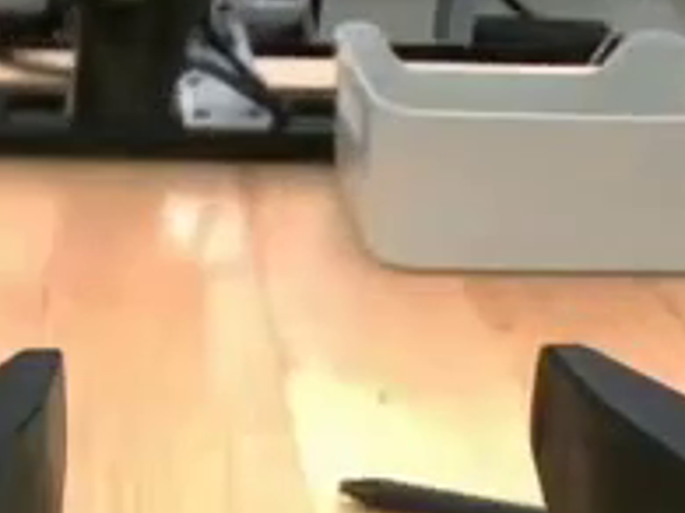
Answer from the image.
please estimate depth for point column 605, row 230
Report lengths in mm.

542

Can you measure point column 605, row 230 to point column 553, row 451? Report lengths in mm.

450

Estimate the camera's range to point column 648, row 367. Report lengths in mm.

490

What is the distance between the camera and point column 100, row 300? Report lengths in mm.

483

How distant is point column 100, row 300 from point column 648, row 367? Report lengths in mm.

230

